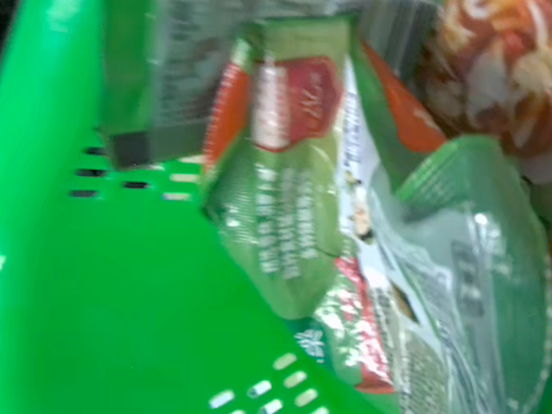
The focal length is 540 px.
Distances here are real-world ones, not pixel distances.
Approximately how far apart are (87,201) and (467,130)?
4.16 inches

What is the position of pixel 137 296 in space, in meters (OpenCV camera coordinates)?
(-0.039, 0.025, 0.193)

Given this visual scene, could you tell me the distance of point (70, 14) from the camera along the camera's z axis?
0.13 metres

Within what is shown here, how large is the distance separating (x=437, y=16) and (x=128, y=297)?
124 millimetres

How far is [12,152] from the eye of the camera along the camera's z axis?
157 millimetres

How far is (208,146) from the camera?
0.453 feet

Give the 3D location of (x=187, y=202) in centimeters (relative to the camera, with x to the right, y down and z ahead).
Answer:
(-2.5, -0.2, 18.7)

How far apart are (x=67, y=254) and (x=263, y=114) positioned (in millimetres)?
80

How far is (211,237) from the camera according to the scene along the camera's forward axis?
19.9 centimetres

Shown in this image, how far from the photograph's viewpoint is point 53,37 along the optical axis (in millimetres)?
137

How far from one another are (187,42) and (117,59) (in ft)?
0.05

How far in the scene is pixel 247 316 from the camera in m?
0.21

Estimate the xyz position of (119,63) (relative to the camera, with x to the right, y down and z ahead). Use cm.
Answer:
(-3.0, -2.8, 12.7)

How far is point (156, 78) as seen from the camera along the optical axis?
0.430ft

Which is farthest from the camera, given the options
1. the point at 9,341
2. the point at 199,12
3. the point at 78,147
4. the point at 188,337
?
the point at 188,337

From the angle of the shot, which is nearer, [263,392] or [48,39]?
[48,39]

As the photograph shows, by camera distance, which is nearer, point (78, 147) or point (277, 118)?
point (277, 118)

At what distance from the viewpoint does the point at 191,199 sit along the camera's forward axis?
18.6 centimetres

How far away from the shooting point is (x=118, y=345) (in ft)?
0.63

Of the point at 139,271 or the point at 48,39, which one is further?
the point at 139,271

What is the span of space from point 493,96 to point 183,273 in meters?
0.12

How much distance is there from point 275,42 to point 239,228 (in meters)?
0.04

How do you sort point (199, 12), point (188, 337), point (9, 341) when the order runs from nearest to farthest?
point (199, 12), point (9, 341), point (188, 337)
